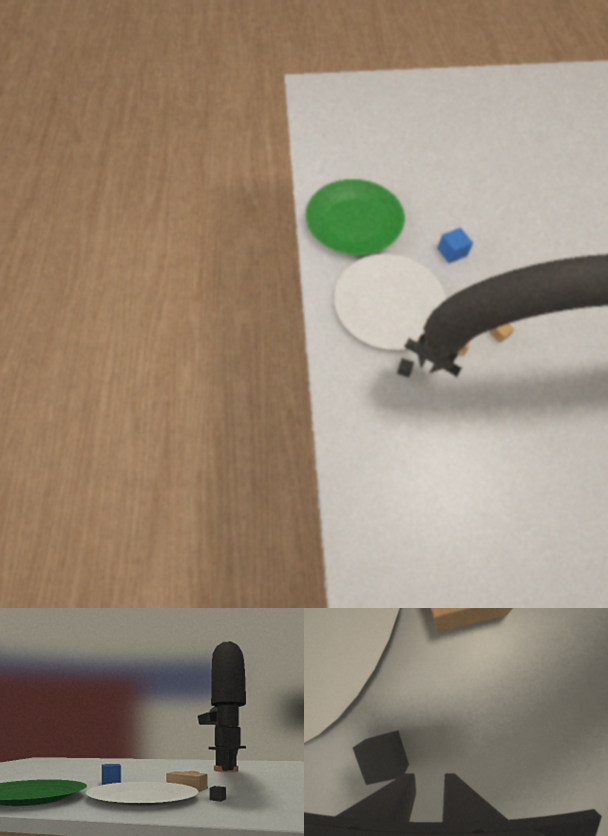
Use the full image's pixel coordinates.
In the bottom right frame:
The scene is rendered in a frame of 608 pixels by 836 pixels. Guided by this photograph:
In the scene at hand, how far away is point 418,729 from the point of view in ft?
0.551

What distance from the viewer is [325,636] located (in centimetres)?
15.1

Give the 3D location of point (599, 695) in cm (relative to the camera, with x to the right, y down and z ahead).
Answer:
(11.8, -2.3, 16.6)

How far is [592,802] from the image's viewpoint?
0.182 metres

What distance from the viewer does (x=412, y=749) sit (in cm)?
17.0

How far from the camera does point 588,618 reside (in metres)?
0.156

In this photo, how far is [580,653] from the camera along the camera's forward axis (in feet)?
0.528

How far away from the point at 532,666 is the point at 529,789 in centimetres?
9.7

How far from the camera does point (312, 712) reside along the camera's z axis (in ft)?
0.494

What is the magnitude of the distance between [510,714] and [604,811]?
5.63 inches

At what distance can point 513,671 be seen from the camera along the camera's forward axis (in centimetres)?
16.3

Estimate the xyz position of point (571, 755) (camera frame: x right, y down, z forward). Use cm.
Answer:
(9.5, 2.7, 17.4)

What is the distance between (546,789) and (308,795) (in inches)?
8.33

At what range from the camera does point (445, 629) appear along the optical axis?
153mm

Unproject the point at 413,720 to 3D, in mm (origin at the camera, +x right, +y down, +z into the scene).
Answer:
(-31, -2, 167)
